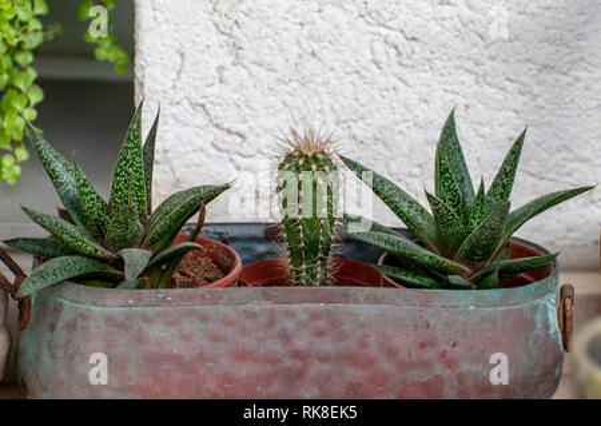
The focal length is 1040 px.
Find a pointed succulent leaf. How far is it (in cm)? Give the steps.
Position in the image: (412, 253)
Opposite edges: (351, 234), (469, 273)
Span in pixels = √((469 - 351)² + (273 - 234)²) = 124 px
Physical span ≈ 8.1 cm
Distance = focal length × physical span / span in pixels = 1040 × 8.1 / 124 = 67.9 cm
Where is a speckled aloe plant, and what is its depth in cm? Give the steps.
Position in the image: (454, 222)
Opposite edges: (347, 227), (590, 187)
Span in pixels = √((590 - 347)² + (227 - 187)²) = 246 px
Physical span ≈ 16.5 cm
Distance = focal length × physical span / span in pixels = 1040 × 16.5 / 246 = 69.8 cm
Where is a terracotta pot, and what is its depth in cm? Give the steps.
Position in the image: (506, 285)
Opposite edges: (378, 263), (549, 269)
Span in pixels = √((549 - 378)² + (269 - 263)²) = 171 px
Physical span ≈ 12.3 cm
Distance = focal length × physical span / span in pixels = 1040 × 12.3 / 171 = 74.8 cm
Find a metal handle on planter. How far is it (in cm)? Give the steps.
Position in the image: (566, 315)
Opposite edges: (566, 285), (566, 351)
Span in pixels = 351 - 285 = 66 px
Physical span ≈ 4.4 cm
Distance = focal length × physical span / span in pixels = 1040 × 4.4 / 66 = 69.3 cm
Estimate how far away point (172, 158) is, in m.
0.831
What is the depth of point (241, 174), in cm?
84.2
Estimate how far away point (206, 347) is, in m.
0.650
